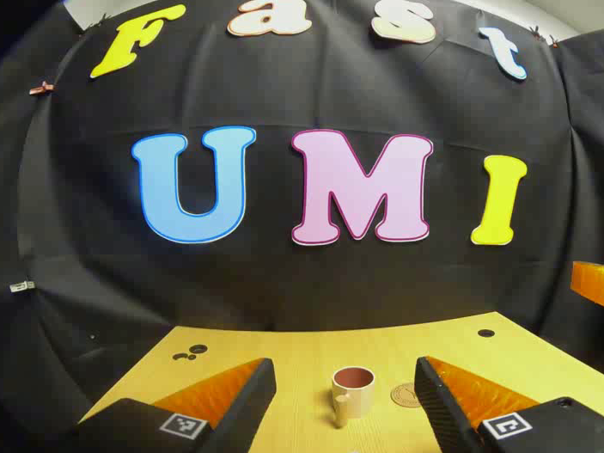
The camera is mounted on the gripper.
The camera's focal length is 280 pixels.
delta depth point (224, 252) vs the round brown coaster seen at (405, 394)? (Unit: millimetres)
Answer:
It's 259 millimeters deeper.
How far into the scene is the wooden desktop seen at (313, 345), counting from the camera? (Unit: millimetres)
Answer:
Depth: 715 millimeters.
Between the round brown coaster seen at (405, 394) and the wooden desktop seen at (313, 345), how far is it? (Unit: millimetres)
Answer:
317 millimeters
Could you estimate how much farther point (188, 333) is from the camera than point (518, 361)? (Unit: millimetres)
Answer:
Approximately 284 millimeters.
